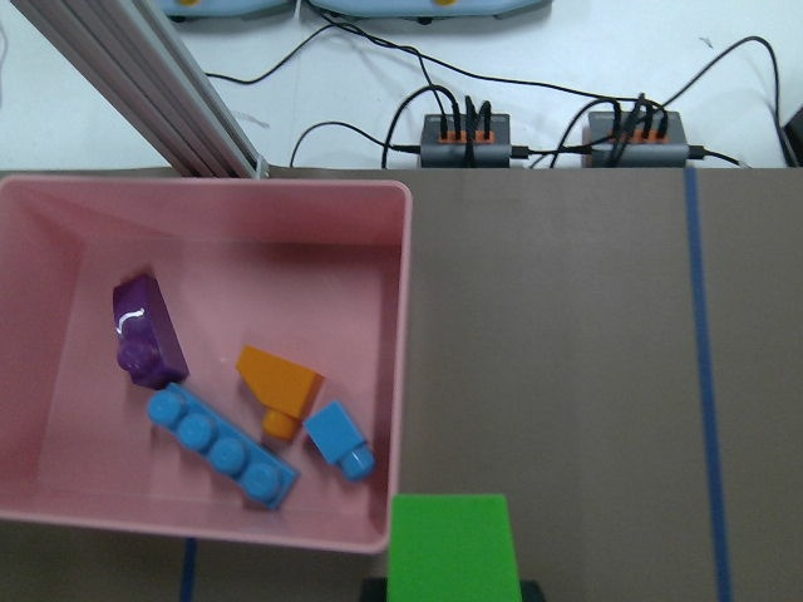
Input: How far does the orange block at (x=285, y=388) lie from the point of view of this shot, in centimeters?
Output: 44.6 centimeters
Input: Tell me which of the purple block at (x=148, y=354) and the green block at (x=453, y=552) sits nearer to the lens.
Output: the green block
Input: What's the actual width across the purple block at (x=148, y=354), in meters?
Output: 0.043 meters
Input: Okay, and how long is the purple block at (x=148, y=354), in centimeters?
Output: 9.6 centimeters
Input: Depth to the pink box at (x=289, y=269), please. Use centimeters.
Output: 50.6 centimeters
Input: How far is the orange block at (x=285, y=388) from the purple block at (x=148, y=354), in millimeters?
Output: 107 millimeters
